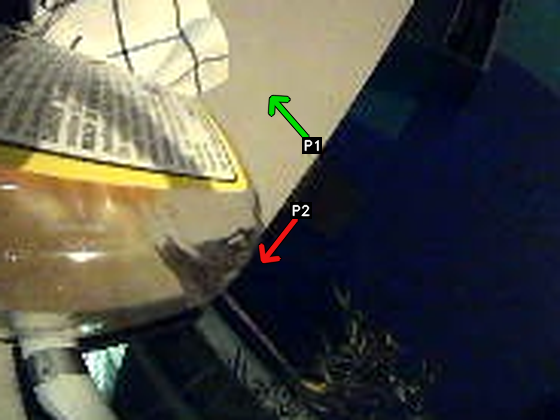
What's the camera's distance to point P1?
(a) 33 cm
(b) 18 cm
a

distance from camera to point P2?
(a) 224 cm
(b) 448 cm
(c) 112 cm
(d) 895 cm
a

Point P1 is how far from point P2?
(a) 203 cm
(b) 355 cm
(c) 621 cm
a

